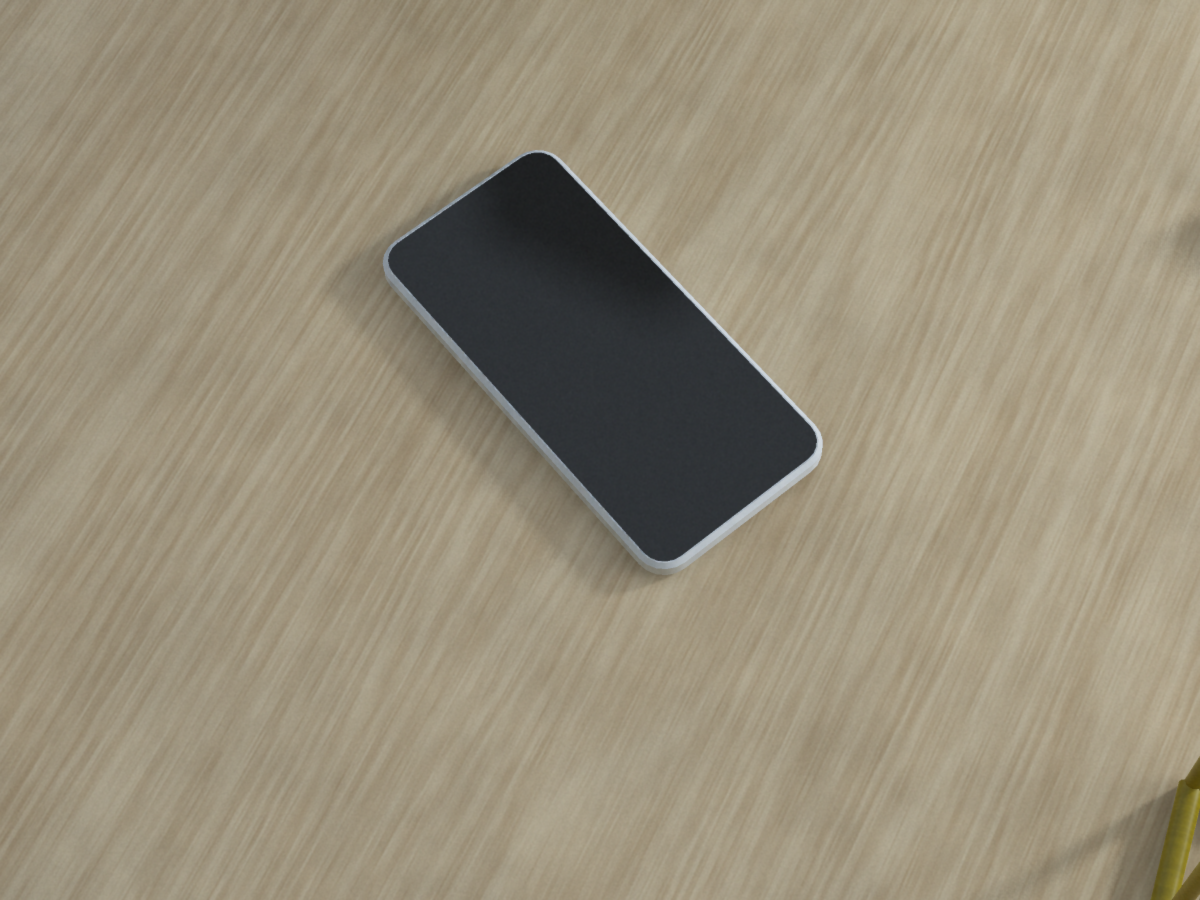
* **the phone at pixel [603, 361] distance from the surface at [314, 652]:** 13.7 cm.
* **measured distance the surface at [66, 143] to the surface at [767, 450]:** 27.8 cm.
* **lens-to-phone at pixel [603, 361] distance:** 80.4 cm.
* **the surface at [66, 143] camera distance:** 85.6 cm.
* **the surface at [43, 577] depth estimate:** 78.3 cm.
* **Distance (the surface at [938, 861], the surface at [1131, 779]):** 6.7 cm.
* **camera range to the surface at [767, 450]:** 78.8 cm.
